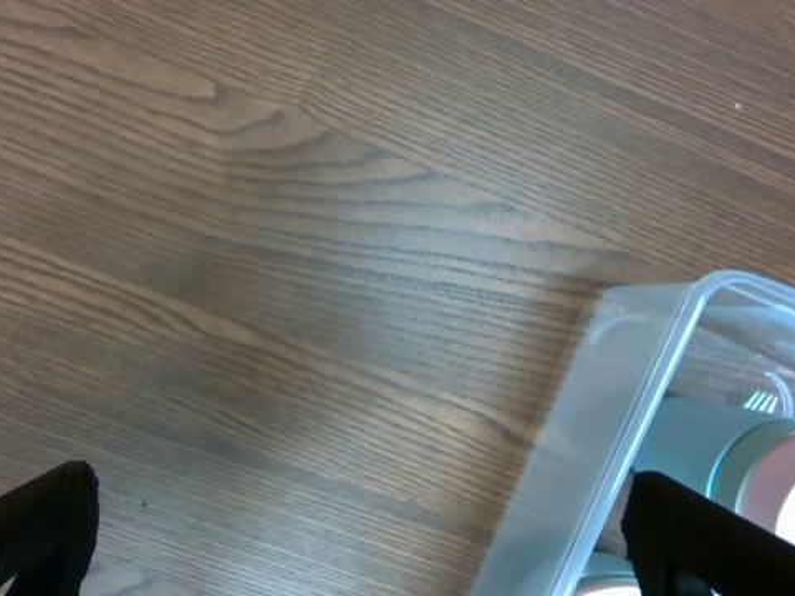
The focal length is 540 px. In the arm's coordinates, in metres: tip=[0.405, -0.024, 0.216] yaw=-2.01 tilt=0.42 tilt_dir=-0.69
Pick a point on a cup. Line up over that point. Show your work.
Cup: pixel (794, 472)
Where the gripper would land: (323, 339)
Gap right in the picture ≈ 0.185 m
Gap up in the picture ≈ -0.040 m
Picture right, in the arm's axes = (cos(yaw), sin(yaw)) = (cos(-2.01), sin(-2.01)) = (-0.425, -0.905)
Picture up, in the arm's axes = (-sin(yaw), cos(yaw)) = (0.905, -0.425)
Move = gap right · picture right + gap up · picture up = 0.185 · (-0.425, -0.905) + (-0.040) · (0.905, -0.425) = (-0.115, -0.150) m
Target = tip + move = (0.405, -0.024) + (-0.115, -0.150) = (0.290, -0.174) m
Length of the move = √((-0.115)² + (-0.150)²) = 0.189 m
Already lined up (within 0.02 m)? 0.189 ≥ 0.02, so no
